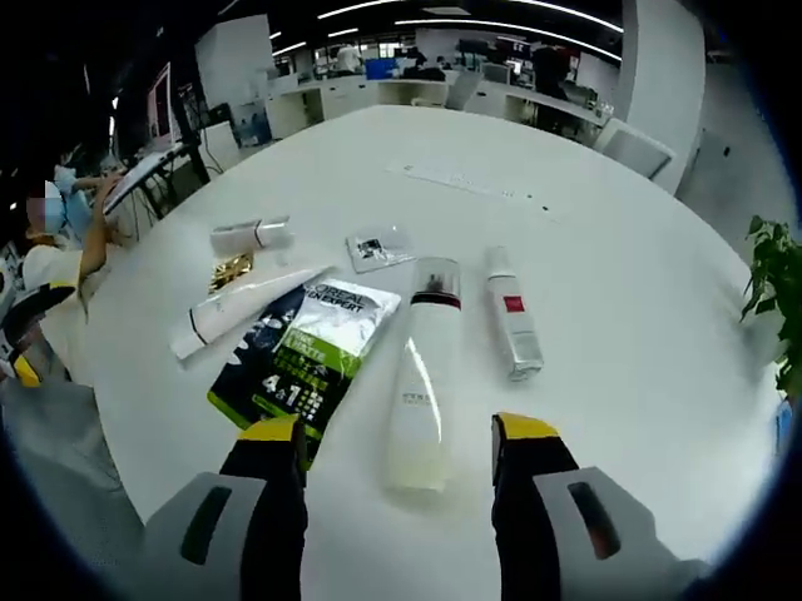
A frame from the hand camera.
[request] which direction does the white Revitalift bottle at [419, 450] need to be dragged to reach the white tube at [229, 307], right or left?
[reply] left
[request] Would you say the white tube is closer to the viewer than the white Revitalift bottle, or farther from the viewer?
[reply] farther
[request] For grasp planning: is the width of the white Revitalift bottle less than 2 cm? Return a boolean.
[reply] false
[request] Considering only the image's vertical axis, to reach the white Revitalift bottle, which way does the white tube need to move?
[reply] down
